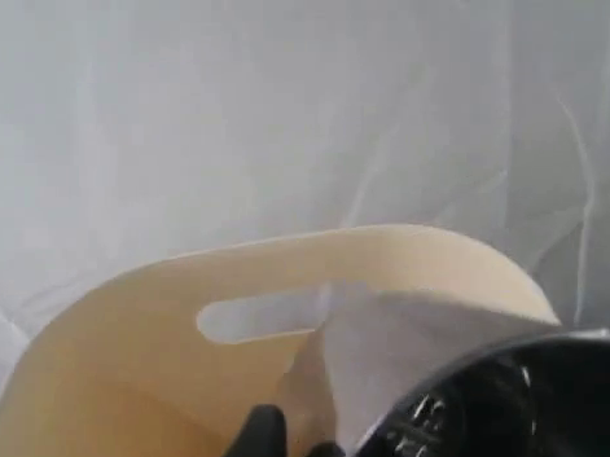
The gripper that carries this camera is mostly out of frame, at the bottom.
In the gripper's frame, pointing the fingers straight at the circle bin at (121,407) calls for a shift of 0.078 metres left and 0.072 metres down.
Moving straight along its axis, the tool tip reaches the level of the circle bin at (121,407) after 0.132 metres.
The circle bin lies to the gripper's left.
